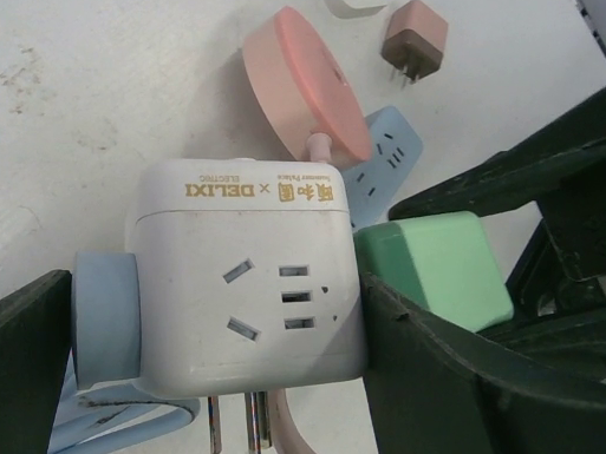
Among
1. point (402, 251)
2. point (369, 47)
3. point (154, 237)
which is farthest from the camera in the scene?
point (369, 47)

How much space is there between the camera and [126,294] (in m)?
0.115

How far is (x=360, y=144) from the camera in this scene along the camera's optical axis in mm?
282

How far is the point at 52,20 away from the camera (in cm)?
26.3

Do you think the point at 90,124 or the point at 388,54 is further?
the point at 388,54

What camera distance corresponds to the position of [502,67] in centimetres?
49.8

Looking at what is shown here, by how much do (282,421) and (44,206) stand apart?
173 millimetres

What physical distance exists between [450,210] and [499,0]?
0.408 meters

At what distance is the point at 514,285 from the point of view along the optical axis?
1.540 feet

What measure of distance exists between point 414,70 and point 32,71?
0.275 m

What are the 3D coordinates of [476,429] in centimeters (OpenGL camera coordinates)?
(2.4, -2.9, -7.6)

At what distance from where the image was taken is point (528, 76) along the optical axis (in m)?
0.522

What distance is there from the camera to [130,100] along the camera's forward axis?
0.285 m

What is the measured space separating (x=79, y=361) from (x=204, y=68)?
0.243m

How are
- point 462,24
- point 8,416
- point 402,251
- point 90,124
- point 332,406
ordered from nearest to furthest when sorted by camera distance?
1. point 8,416
2. point 402,251
3. point 90,124
4. point 332,406
5. point 462,24

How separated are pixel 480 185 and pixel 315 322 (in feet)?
0.282

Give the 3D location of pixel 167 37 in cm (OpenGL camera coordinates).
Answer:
(-8.3, 11.6, -30.3)

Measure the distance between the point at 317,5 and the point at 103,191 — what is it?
0.700ft

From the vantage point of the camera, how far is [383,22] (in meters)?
0.413

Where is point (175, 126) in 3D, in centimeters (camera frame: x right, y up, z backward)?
(-7.7, 6.0, -29.9)

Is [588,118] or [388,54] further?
[388,54]

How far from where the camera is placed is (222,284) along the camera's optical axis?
0.118 meters

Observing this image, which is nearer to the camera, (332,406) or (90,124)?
(90,124)
